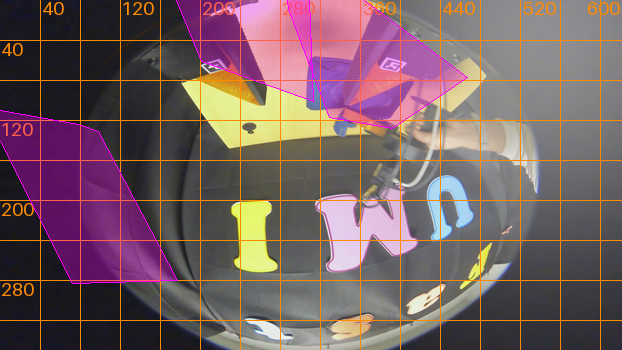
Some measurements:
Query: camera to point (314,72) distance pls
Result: 32.7 centimetres
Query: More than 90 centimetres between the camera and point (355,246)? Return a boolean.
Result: false
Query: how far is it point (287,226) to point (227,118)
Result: 45.8 centimetres
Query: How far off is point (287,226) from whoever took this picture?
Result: 47.9 centimetres
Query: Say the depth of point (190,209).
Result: 47.6 centimetres
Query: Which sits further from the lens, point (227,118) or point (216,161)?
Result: point (216,161)
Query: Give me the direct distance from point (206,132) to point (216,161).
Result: 21.9 centimetres
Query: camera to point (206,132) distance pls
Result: 63.3 centimetres
